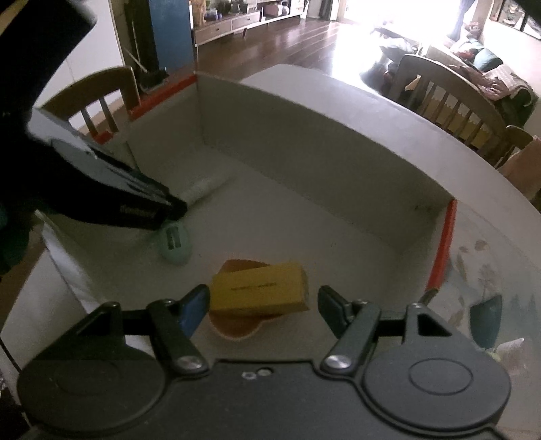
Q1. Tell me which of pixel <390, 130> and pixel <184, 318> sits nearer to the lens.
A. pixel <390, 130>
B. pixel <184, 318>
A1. B

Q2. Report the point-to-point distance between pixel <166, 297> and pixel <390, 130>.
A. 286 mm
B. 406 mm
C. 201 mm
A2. B

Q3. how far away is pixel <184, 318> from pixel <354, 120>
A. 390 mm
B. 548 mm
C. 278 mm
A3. A

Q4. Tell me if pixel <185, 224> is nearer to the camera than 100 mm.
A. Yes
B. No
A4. B

